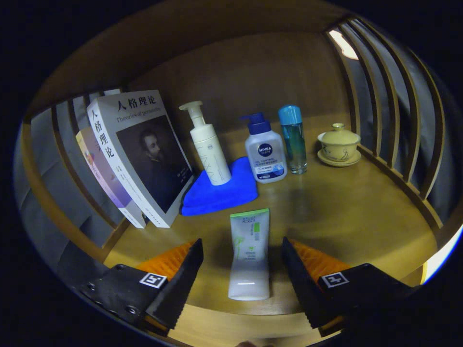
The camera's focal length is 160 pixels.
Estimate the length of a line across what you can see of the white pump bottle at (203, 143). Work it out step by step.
Real size ≈ 4.1 cm
Edges: (195, 147), (217, 138)
Apparent size = sqrt((217 - 195)^2 + (147 - 138)^2) = 24 px
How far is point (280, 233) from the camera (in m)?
0.180
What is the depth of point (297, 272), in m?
0.088
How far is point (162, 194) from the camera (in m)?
0.239
